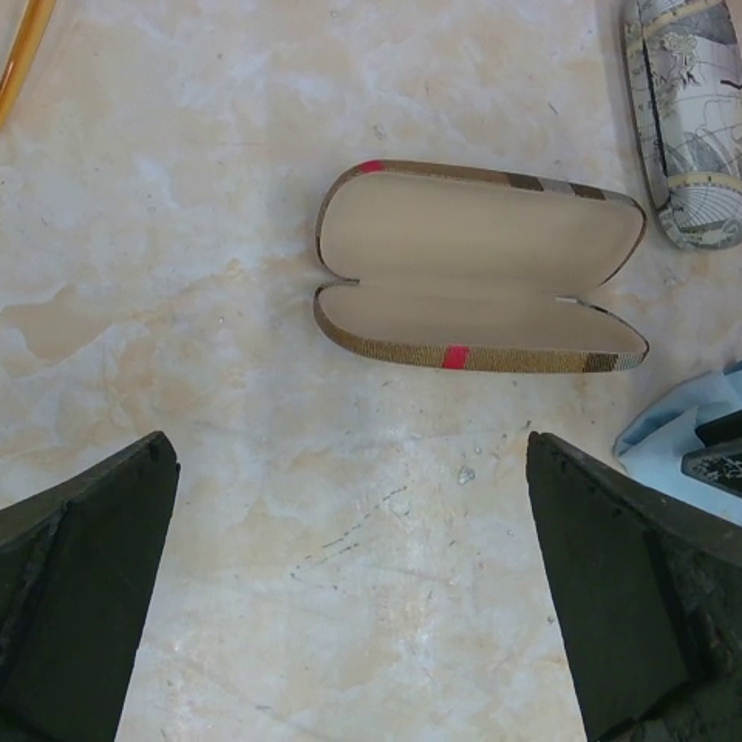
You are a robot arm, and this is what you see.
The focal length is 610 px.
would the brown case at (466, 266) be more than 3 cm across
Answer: yes
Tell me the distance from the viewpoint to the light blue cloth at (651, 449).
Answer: Depth: 31.5 cm.
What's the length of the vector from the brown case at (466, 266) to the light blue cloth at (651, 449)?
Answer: Around 13.7 cm, point to point.
